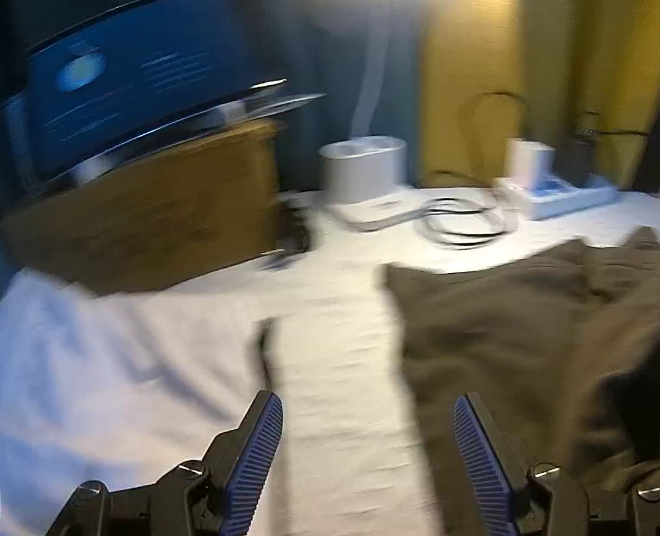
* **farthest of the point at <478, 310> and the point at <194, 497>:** The point at <478, 310>.
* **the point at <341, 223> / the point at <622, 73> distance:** 0.446 meters.
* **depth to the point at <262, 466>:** 0.088 meters.
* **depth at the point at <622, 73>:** 0.328 meters.
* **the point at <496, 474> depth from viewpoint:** 0.067 meters.
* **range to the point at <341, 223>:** 0.413 meters.
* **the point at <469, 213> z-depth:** 0.414 meters.
